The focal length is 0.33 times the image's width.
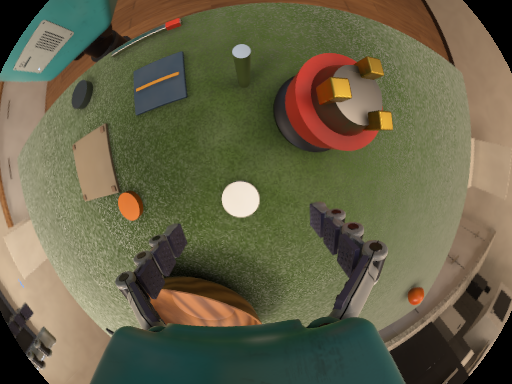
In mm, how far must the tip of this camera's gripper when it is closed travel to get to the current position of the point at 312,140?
118

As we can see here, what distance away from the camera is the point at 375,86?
0.374 ft

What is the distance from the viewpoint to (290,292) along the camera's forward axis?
34.6 cm

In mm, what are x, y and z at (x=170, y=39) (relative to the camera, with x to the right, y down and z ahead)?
(-151, -269, 186)

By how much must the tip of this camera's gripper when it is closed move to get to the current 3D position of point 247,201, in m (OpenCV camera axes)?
(-0.004, -0.014, 0.124)

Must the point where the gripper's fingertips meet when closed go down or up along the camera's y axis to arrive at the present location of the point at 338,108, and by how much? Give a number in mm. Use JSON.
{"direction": "up", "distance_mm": 101}

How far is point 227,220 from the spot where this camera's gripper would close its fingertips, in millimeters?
145

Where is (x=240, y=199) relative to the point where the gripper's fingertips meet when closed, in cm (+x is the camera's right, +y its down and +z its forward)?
(-1.5, -1.7, 12.2)

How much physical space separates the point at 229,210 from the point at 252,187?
0.176 ft

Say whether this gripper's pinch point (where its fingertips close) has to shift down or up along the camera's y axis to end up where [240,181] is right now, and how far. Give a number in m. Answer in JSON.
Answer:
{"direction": "up", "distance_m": 0.046}

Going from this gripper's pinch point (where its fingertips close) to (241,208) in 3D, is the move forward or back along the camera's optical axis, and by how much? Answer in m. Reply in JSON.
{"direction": "forward", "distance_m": 0.127}

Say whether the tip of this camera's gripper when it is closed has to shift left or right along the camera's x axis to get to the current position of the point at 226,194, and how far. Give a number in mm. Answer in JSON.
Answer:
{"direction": "left", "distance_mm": 37}

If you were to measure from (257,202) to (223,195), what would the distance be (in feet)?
0.18

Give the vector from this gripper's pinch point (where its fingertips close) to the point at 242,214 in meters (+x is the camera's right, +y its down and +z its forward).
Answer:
(-0.012, 0.007, 0.130)

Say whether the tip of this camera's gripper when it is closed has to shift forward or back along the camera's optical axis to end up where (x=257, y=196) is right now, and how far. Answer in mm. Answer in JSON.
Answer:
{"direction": "forward", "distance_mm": 122}

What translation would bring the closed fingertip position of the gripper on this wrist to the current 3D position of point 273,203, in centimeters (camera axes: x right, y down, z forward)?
(3.8, -1.0, 13.3)

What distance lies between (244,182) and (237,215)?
0.06m

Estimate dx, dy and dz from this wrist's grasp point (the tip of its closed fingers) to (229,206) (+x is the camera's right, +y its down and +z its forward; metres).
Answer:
(-0.033, -0.006, 0.125)

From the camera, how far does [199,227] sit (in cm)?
28.7

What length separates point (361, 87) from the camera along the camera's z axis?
0.377ft
